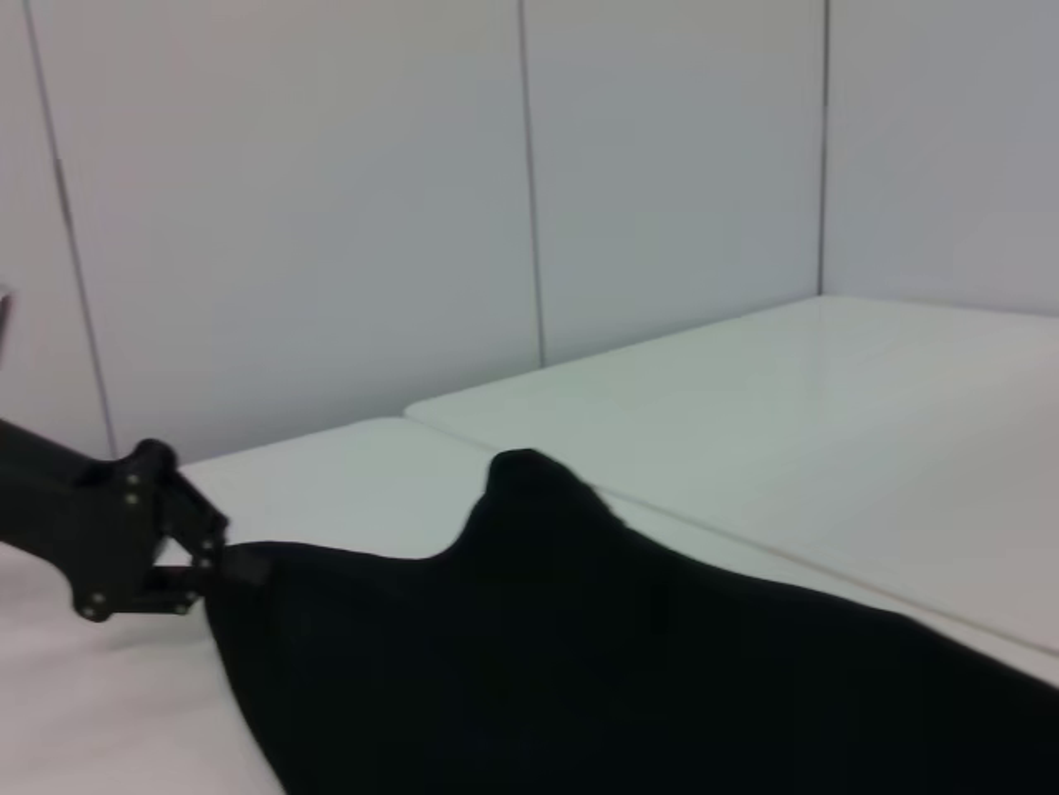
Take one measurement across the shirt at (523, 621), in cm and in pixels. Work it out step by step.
Real size ~ 32.0 cm
Edge pixels: (209, 621), (917, 621)
Apparent size = 917 - 209 = 708 px
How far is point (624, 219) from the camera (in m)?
0.969
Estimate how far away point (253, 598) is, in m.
0.481
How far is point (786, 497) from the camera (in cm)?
58.8
